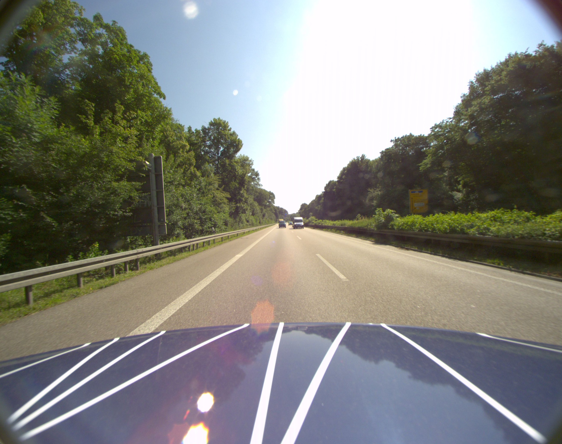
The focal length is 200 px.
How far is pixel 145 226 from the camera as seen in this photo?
8806mm

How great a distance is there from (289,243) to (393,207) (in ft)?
115

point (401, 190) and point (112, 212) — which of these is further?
point (401, 190)

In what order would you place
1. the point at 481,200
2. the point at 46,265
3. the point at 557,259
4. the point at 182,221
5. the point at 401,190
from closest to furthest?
the point at 557,259 < the point at 46,265 < the point at 182,221 < the point at 481,200 < the point at 401,190

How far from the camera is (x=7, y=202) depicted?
5350 mm

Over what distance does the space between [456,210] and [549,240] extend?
29948 mm

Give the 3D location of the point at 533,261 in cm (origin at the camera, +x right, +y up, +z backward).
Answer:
(761, -112, -596)

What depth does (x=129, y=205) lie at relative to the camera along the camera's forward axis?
8833 mm

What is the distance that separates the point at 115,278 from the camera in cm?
630

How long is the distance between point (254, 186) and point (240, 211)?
4575 centimetres

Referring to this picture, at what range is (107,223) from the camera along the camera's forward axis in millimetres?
7625

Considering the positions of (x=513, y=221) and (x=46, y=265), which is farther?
(x=513, y=221)

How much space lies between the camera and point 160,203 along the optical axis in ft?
28.9

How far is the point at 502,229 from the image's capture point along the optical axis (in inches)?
267

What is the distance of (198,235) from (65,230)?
35.8ft

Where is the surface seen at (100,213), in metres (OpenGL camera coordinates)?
(-6.02, 0.34, -6.55)

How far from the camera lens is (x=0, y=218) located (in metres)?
4.90

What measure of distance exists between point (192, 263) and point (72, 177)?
15.8 feet

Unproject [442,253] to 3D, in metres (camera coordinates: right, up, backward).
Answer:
(6.58, -1.20, -8.12)

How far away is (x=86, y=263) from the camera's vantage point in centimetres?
601

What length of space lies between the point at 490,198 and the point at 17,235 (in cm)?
3700

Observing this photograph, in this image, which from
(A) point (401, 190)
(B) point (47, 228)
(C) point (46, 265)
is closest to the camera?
(B) point (47, 228)

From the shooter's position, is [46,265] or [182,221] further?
[182,221]
